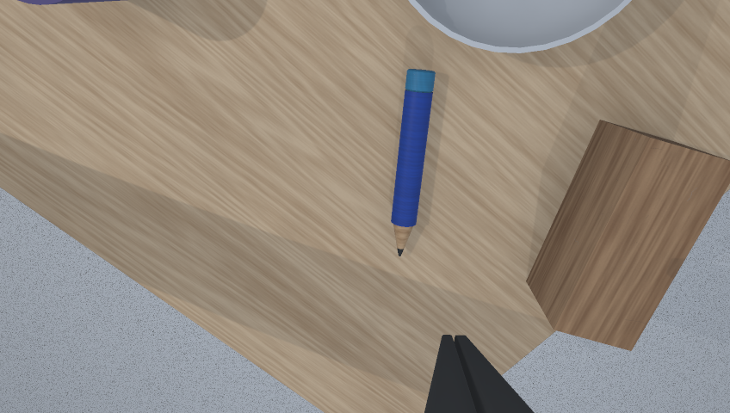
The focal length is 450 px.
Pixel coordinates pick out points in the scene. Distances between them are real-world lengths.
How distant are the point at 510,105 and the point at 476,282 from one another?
13.9 centimetres

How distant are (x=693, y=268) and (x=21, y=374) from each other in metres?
1.814

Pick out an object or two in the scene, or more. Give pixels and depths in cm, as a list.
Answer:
- block (624, 232): 27.0 cm
- marker (411, 152): 30.7 cm

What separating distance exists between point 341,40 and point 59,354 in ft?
4.524

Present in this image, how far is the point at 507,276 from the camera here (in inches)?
13.99

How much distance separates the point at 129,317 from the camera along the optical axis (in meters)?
1.207

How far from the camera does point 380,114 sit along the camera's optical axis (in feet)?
1.045

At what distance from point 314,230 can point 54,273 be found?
1137mm

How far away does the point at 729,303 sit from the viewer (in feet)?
3.589

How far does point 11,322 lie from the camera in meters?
1.235

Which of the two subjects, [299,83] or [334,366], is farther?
[334,366]

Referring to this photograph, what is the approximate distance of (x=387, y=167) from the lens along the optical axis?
331mm

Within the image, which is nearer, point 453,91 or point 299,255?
point 453,91

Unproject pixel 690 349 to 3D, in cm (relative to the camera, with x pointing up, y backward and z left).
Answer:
(-36.4, -114.3, -82.6)

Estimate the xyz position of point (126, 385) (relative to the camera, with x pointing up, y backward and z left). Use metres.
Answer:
(-0.513, -1.288, 0.683)

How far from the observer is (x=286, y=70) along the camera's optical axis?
31.2cm

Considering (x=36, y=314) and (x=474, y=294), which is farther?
(x=36, y=314)

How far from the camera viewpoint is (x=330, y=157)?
331 mm
